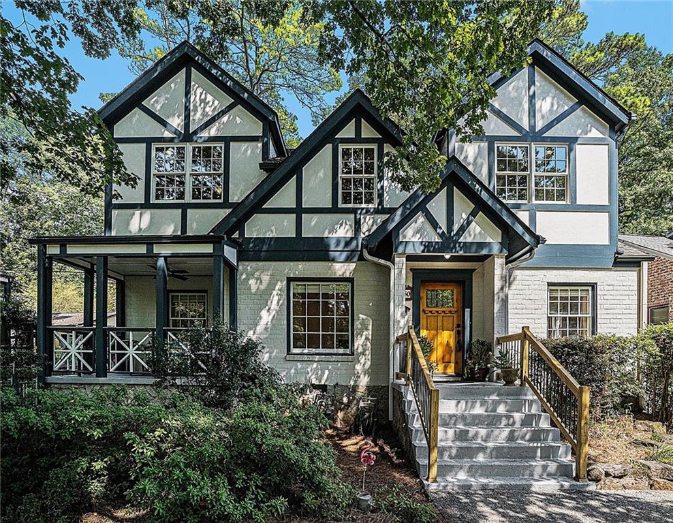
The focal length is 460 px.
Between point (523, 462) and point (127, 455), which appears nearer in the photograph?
point (127, 455)

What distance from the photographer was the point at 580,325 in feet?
32.5

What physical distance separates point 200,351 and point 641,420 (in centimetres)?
824

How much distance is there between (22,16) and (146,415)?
6.15 m

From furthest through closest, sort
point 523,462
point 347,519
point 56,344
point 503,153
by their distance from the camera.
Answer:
point 56,344, point 503,153, point 523,462, point 347,519

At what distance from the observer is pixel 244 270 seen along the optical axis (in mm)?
9797

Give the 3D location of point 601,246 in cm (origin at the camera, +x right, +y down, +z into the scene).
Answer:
(564, -33, 981)

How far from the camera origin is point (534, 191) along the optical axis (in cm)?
998

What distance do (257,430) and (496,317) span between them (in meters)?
5.48

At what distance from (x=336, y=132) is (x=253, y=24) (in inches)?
427

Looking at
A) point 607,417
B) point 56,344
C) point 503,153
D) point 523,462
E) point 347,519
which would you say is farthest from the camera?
point 56,344

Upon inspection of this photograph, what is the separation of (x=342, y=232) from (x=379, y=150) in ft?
6.49

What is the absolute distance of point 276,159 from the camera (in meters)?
10.8

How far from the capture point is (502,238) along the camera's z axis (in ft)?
28.0

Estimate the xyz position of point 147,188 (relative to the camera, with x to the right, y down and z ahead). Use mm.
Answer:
(-4367, -1692, 10641)

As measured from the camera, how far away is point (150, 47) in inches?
788

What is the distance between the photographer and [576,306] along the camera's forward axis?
995 centimetres

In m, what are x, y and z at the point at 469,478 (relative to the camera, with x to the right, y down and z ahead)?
(1.83, 2.98, 6.33)

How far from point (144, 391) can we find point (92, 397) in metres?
0.64

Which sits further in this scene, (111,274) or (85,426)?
(111,274)

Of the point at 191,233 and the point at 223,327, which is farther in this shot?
the point at 191,233

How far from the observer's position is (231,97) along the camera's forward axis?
10734mm

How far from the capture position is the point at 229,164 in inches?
421
